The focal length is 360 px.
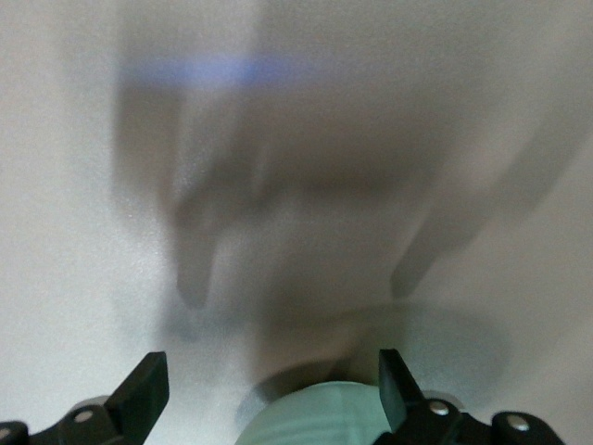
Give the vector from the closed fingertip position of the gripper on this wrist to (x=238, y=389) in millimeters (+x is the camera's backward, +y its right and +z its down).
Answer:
(-41, -24, 35)

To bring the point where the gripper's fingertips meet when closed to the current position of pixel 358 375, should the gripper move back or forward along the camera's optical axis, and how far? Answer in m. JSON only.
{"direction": "forward", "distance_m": 0.037}

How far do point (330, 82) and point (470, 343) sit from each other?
156 millimetres

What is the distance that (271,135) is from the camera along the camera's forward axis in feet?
0.39

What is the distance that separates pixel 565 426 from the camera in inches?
9.70

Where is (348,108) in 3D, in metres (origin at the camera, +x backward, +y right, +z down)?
(-0.116, 0.016, -0.038)

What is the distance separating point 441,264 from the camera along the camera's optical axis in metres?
0.16

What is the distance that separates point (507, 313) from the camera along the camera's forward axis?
17.8 cm

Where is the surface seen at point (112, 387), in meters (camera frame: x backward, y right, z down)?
(-0.197, -0.103, 0.091)

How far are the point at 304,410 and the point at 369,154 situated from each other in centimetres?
12.6

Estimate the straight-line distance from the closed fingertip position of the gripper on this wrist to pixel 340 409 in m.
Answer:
0.04

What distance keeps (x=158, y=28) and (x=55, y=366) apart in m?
0.18

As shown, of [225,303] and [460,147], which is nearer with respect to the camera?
[460,147]

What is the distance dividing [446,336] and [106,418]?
0.514 ft

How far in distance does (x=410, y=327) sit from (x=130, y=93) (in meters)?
0.16

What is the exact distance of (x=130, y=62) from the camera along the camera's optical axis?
105mm

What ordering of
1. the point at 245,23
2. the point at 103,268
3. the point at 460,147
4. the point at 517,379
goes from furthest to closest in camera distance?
1. the point at 517,379
2. the point at 103,268
3. the point at 460,147
4. the point at 245,23

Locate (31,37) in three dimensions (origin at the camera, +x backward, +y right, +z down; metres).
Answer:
(-0.101, -0.075, -0.053)

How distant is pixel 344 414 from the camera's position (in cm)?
16.8

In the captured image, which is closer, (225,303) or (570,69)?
(570,69)

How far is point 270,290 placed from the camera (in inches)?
6.33

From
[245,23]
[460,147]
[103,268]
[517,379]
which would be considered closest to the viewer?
[245,23]

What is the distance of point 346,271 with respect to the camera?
0.513ft

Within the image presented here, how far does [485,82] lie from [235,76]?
0.08 m

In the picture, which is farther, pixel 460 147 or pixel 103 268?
pixel 103 268

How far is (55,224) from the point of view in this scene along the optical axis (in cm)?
13.6

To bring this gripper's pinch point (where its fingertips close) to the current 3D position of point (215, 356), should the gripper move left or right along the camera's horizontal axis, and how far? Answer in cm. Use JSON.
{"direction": "left", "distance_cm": 3.3}
